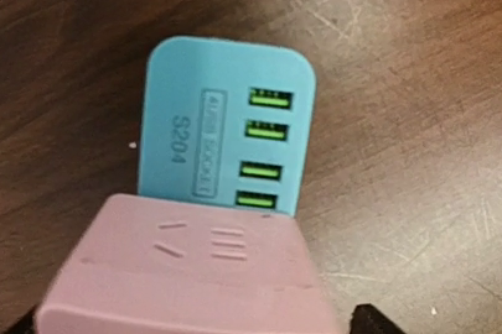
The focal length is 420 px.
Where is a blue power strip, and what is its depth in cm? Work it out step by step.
Location: (228, 104)
Edges: (144, 113), (309, 134)
Span in pixels = √((309 − 144)² + (134 − 113)²) = 166 px
Real span ≈ 4.9 cm
Depth = focal length × real span ÷ span in pixels = 420 × 4.9 ÷ 166 = 12.4 cm
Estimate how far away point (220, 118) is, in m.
0.12
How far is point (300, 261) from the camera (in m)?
0.09
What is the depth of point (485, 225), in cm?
14.7
